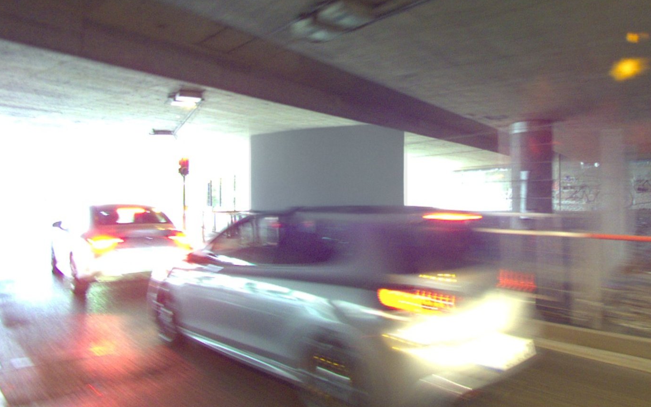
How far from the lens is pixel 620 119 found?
18741 millimetres

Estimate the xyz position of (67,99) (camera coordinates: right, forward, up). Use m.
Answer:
(-8.04, 15.11, 3.15)

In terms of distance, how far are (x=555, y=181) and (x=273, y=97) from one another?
11500 mm

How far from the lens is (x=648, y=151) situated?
32.8 meters

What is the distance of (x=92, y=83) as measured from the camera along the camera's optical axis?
12.9 metres

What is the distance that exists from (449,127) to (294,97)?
14079 millimetres

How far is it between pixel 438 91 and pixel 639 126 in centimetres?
1315

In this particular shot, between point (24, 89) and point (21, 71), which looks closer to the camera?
point (21, 71)

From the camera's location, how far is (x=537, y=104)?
50.1ft

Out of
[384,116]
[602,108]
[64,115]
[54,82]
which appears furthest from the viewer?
[384,116]

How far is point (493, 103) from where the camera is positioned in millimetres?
15059

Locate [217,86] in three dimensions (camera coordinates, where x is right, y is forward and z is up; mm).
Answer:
(-3088, 13704, 3276)

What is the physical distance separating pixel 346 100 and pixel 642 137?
17.5 metres

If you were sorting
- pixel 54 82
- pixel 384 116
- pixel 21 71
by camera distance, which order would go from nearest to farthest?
1. pixel 21 71
2. pixel 54 82
3. pixel 384 116

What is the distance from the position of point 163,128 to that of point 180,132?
124cm

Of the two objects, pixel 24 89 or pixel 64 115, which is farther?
pixel 64 115

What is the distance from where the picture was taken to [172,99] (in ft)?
47.2

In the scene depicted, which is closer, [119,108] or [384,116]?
[119,108]

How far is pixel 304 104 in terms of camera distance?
55.0 feet

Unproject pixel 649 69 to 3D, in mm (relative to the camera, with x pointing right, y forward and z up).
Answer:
(7911, 11080, 3166)

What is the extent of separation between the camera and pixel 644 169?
3879cm

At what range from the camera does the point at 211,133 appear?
22835 mm

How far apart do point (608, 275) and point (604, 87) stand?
8.26m
